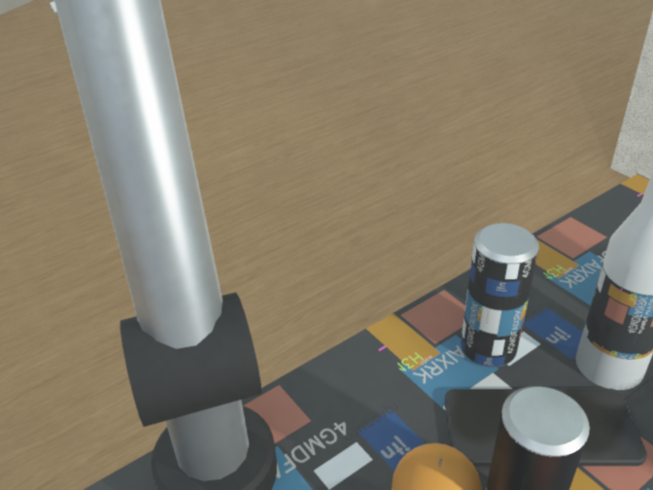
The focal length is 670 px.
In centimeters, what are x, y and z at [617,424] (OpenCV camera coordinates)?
(24.5, 15.1, 56.1)

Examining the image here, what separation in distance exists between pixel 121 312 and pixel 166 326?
1.479 m

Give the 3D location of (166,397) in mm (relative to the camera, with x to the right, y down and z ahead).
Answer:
(-101, 97, 423)

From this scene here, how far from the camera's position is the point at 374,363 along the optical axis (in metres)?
0.634

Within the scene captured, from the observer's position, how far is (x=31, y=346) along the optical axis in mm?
1729

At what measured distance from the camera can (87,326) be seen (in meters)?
1.782

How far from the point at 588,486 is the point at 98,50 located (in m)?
0.473

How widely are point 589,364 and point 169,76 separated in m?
0.444

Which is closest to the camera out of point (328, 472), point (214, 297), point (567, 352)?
point (214, 297)

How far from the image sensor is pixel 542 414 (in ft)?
1.377

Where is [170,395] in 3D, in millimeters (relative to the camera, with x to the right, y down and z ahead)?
(-99, 95, 423)

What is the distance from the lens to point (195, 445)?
1.556 feet

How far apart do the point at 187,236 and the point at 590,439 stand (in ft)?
1.226

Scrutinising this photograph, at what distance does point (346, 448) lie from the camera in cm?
56.1

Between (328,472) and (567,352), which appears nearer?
(328,472)

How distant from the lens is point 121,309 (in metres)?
1.828

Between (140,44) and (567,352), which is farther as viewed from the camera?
(567,352)

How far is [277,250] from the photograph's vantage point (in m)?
2.010

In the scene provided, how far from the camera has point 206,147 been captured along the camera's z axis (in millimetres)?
2513

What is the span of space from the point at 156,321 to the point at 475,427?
294 millimetres

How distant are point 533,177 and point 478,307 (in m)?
1.810

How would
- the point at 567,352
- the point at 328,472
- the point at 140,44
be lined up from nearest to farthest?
the point at 140,44 < the point at 328,472 < the point at 567,352

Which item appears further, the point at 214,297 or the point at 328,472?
the point at 328,472
